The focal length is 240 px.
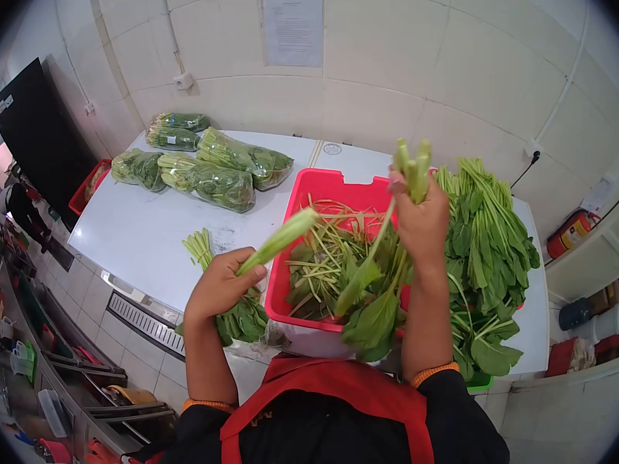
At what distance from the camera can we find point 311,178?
0.71 m

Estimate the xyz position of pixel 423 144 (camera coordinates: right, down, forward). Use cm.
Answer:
(12.3, -9.6, 22.6)

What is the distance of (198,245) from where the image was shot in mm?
713

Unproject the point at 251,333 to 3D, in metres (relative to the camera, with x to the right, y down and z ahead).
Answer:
(-0.157, 0.272, 0.585)

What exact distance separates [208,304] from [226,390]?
19.2 centimetres

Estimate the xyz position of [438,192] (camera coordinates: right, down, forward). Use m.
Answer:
(0.158, -0.048, 0.260)

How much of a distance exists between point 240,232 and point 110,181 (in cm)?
91.3

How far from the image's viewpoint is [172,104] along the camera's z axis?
3.313ft

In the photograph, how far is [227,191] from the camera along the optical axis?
2.394ft

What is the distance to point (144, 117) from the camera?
1.05 meters

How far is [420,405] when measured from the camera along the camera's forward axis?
22.3 cm

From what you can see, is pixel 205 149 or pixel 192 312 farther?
pixel 205 149

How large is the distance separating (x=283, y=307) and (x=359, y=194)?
0.43 m

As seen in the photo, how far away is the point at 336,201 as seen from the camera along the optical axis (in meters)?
0.77

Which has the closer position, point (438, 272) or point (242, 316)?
point (438, 272)

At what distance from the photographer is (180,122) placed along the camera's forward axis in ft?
3.30

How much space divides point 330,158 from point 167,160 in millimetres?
668

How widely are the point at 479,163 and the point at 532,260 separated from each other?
1.125 feet

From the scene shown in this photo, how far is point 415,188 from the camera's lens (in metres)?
0.25

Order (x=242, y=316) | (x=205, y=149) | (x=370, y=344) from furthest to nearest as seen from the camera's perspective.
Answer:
(x=205, y=149), (x=242, y=316), (x=370, y=344)

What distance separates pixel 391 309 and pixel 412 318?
0.08m

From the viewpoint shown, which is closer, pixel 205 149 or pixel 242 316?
pixel 242 316

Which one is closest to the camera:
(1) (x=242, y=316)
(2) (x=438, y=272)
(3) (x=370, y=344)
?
(2) (x=438, y=272)
